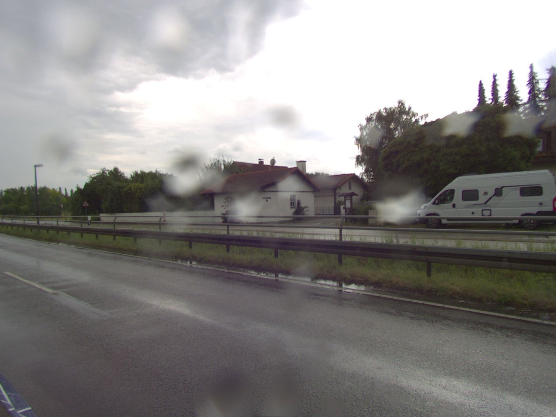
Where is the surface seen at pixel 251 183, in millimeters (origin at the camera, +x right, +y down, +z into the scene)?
(-2415, -2163, 31072)

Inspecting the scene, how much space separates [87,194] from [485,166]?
48.1 m

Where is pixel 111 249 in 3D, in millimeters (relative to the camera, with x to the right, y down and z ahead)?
(-6839, 1626, 14090)

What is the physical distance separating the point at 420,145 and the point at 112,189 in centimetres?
3278

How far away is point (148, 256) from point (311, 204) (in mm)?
22987

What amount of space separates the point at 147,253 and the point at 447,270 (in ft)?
31.0

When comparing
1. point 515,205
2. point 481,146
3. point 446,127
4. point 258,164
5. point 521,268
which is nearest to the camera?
point 521,268

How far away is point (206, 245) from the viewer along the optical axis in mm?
12673

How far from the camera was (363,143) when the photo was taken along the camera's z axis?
56.7 m

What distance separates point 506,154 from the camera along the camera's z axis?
19216 millimetres

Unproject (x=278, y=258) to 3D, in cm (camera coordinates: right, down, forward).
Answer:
(0, 131, 943)

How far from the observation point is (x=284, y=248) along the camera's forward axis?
881 centimetres

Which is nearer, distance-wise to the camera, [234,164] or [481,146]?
[481,146]

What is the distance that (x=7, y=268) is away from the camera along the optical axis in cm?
932

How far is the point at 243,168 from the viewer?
146 feet

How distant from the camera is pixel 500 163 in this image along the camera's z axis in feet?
63.4

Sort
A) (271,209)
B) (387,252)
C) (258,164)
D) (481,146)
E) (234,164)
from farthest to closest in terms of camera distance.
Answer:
(258,164), (234,164), (271,209), (481,146), (387,252)

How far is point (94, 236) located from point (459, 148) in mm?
20965

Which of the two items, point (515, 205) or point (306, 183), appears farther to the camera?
point (306, 183)

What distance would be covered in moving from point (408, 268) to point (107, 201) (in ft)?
129

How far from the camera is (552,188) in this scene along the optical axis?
15100 millimetres

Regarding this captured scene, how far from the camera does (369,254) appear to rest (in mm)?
7323

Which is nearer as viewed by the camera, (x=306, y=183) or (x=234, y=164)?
(x=306, y=183)
